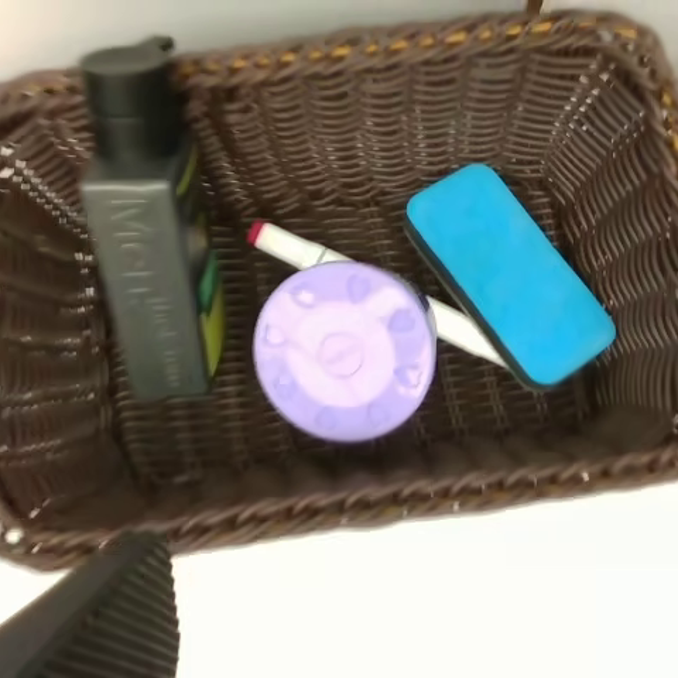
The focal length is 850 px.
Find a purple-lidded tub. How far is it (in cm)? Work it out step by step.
Pixel: (345, 352)
Edge pixels: (253, 351), (435, 351)
Size in pixels = 435 - 253 = 182 px
True size: about 7.8 cm
Distance from the camera = focal length * true size / size in pixels = 850 * 7.8 / 182 = 36.4 cm
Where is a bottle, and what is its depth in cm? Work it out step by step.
Pixel: (140, 182)
Edge pixels: (117, 49), (179, 396)
Size in pixels = sqrt((179 - 117)^2 + (396 - 49)^2) = 352 px
True size: about 14.3 cm
Distance from the camera = focal length * true size / size in pixels = 850 * 14.3 / 352 = 34.5 cm
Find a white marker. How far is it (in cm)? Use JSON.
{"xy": [294, 250], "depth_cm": 41.9}
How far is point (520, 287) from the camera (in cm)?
39.7
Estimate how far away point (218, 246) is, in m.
0.433
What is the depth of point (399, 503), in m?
0.325
